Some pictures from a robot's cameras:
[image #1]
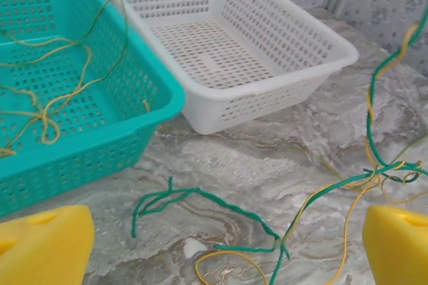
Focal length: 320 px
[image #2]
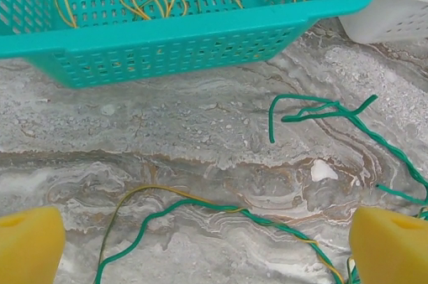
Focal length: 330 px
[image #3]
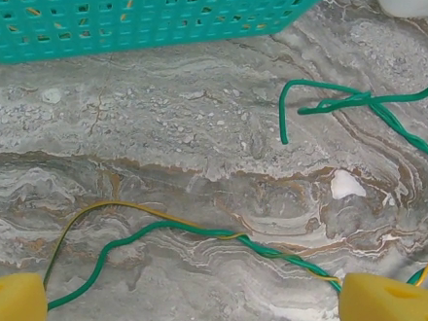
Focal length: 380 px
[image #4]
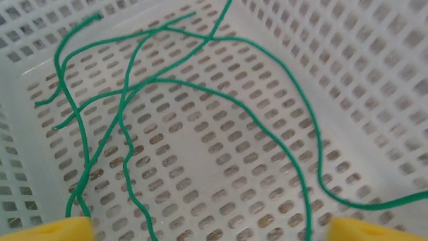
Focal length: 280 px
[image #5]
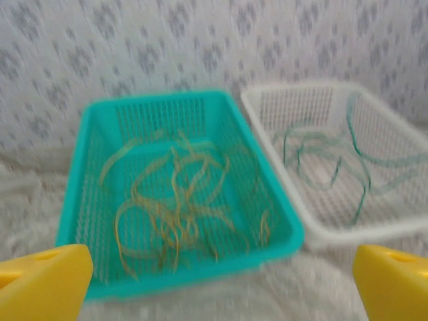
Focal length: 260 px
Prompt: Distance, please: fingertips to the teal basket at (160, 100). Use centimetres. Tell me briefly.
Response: Roughly 43.8 centimeters.

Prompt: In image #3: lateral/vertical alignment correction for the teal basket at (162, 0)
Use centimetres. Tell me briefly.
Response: Roughly 1.4 centimeters to the left and 5.9 centimeters up.

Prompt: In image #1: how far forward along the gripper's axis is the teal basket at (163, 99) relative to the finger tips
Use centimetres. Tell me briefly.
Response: Estimated 20.7 centimeters.

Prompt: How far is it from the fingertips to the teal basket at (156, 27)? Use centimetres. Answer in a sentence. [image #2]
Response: I'd put it at 11.9 centimeters.

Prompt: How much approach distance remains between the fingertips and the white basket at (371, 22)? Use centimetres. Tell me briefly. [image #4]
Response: About 8.8 centimeters along the axis.

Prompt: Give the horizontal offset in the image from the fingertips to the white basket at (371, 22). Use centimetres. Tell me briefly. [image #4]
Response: 8.6 centimeters to the right, approximately.

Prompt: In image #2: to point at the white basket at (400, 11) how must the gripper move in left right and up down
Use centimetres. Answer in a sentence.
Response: Correction is 14.9 centimeters to the right and 2.7 centimeters up.

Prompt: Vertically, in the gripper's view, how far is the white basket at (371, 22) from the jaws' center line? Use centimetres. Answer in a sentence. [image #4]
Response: Go 6.0 centimeters up.

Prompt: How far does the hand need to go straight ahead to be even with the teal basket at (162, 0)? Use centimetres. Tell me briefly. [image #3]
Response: About 12.2 centimeters, forward only.

